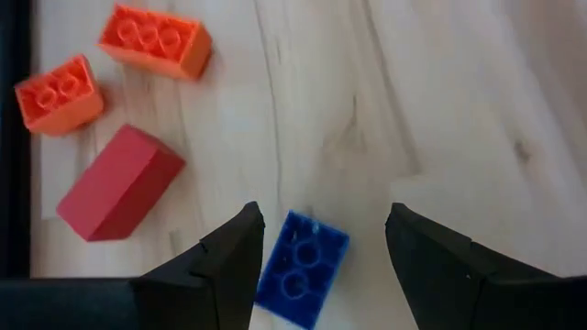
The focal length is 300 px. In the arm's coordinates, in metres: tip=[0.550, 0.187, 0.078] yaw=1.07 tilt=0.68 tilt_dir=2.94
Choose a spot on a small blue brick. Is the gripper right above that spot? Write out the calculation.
Small blue brick: at (302, 270)
Going straight down, the gripper lands at: (335, 228)
Offset right in the picture ≈ -0.016 m
Offset up in the picture ≈ -0.019 m
Picture right, in the arm's axes = (cos(yaw), sin(yaw)) = (cos(1.07), sin(1.07)) = (0.480, 0.877)
Picture up, in the arm's axes = (-sin(yaw), cos(yaw)) = (-0.877, 0.480)
Move = offset right × picture right + offset up × picture up = -0.016 × (0.480, 0.877) + (-0.019) × (-0.877, 0.480) = (0.009, -0.023) m
Target = tip + move = (0.550, 0.187) + (0.009, -0.023) = (0.559, 0.164) m
Distance to move = √(0.009² + (-0.023)²) = 0.025 m
Lined up (within 0.02 m)? 0.025 ≥ 0.02, so no
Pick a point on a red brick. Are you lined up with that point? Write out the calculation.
Red brick: at (120, 183)
Going straight down, the gripper lands at: (335, 228)
Offset right in the picture ≈ -0.110 m
Offset up in the picture ≈ 0.024 m
Picture right, in the arm's axes = (cos(yaw), sin(yaw)) = (cos(1.07), sin(1.07)) = (0.480, 0.877)
Picture up, in the arm's axes = (-sin(yaw), cos(yaw)) = (-0.877, 0.480)
Move = offset right × picture right + offset up × picture up = -0.110 × (0.480, 0.877) + 0.024 × (-0.877, 0.480) = (-0.074, -0.085) m
Target = tip + move = (0.550, 0.187) + (-0.074, -0.085) = (0.476, 0.102) m
Distance to move = √((-0.074)² + (-0.085)²) = 0.113 m
Lined up (within 0.02 m)? 0.113 ≥ 0.02, so no
